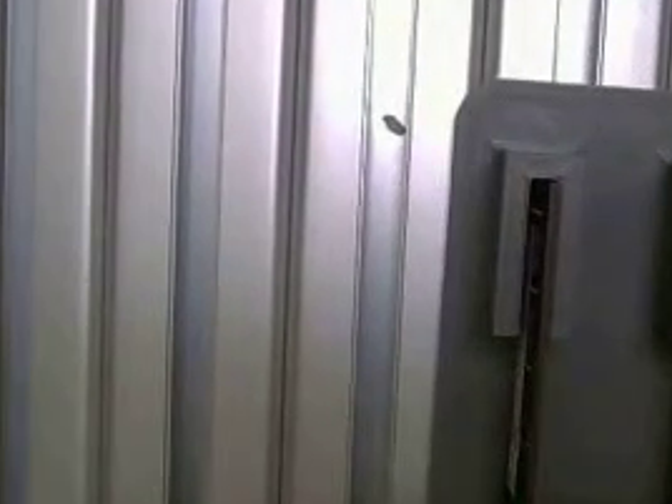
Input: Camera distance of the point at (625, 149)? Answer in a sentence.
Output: I'd say 0.198 m.
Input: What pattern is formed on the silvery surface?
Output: Parallel ridges or stripes
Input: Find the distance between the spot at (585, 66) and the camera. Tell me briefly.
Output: 0.205 m, roughly.
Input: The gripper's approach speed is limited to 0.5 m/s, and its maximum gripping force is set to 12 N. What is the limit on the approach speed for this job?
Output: 0.5 m/s
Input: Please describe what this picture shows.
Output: The picture shows a shiny, silvery ridged surface with a small dark mark on it, beside a dark grey panel that has a raised, slotted fitting.
